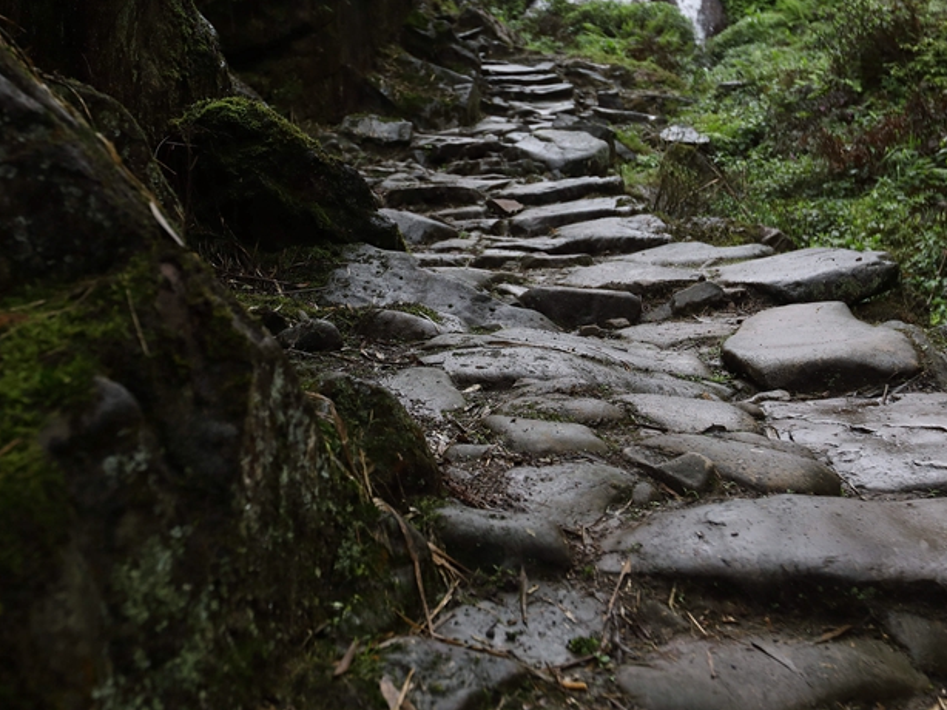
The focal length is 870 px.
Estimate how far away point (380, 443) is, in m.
1.886
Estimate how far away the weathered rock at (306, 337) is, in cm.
311.9
